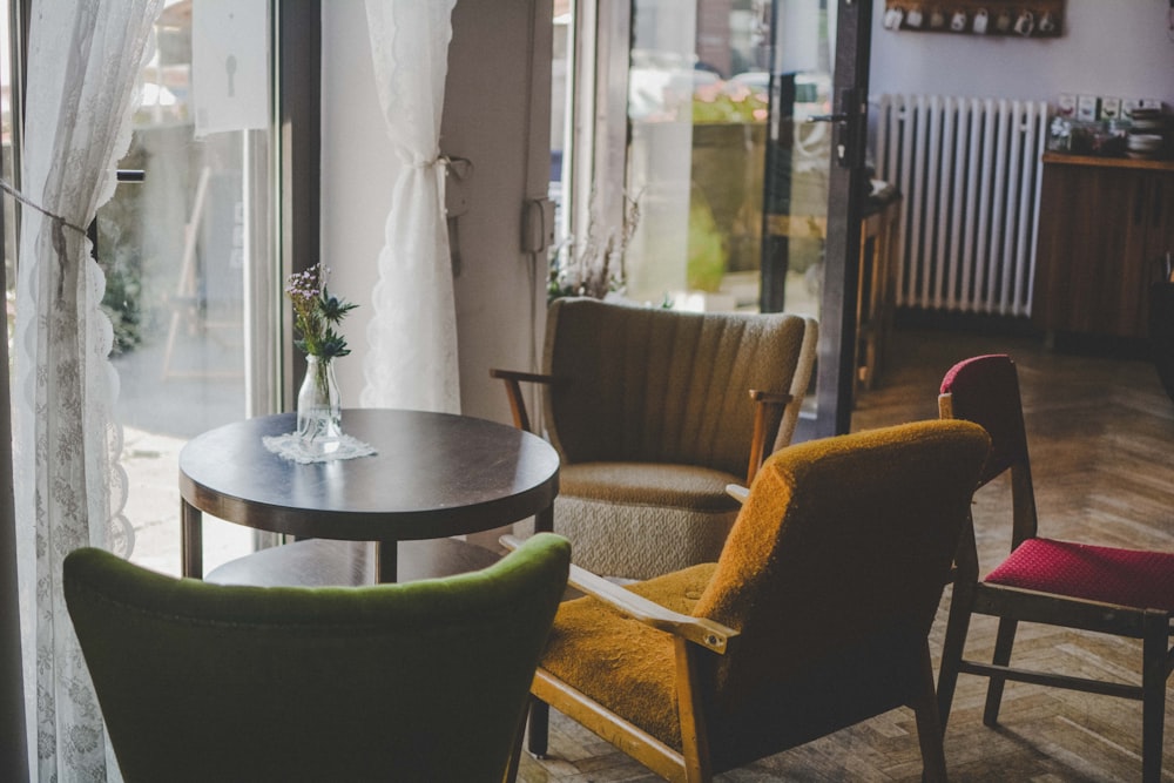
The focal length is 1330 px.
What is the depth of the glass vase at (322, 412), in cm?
250.6
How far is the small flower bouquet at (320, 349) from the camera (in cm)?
248.2
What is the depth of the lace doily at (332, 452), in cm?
252.5
